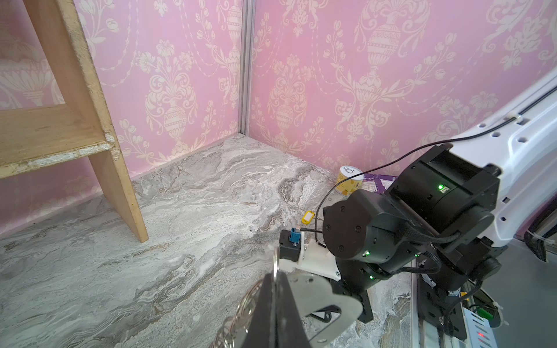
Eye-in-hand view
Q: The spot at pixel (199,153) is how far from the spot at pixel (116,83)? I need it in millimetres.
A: around 297 millimetres
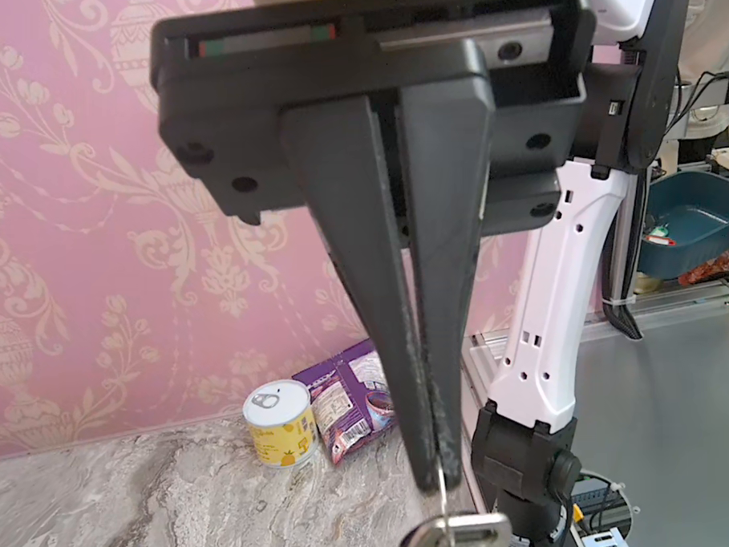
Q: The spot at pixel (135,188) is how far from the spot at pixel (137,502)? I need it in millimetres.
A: around 326 millimetres
